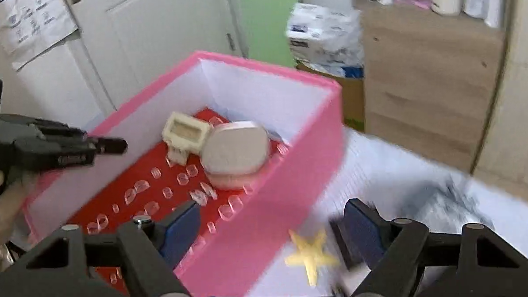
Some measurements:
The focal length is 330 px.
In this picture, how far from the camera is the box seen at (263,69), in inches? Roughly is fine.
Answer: 14
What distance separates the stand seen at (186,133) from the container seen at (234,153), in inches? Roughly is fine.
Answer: 3
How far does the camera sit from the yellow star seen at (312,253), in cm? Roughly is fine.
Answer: 28
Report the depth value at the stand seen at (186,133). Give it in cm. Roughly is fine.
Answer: 37
